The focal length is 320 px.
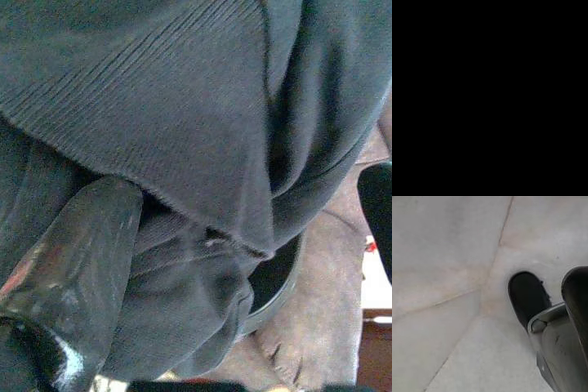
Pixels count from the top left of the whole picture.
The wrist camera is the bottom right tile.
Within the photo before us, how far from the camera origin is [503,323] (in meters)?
0.664

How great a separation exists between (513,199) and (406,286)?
28.5 cm

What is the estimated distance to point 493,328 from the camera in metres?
0.666

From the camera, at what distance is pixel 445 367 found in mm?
678

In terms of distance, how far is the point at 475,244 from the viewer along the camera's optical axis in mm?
643

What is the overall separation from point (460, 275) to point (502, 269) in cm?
8.6

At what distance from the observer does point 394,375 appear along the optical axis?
0.683 meters

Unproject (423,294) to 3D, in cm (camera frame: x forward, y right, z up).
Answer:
(65.9, -14.1, 0.0)

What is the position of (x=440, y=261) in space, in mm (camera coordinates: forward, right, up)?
(649, -104, 68)

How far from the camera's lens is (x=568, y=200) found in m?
0.633

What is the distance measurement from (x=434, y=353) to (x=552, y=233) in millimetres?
347

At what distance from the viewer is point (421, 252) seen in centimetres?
64.7

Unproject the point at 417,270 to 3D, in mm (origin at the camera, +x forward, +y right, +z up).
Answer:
(652, -154, 49)

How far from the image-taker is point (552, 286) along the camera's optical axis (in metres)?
0.656

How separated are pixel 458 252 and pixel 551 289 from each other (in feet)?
0.658

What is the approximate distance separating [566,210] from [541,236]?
0.229ft

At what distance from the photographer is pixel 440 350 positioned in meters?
0.673

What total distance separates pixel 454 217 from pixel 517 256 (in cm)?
14.9
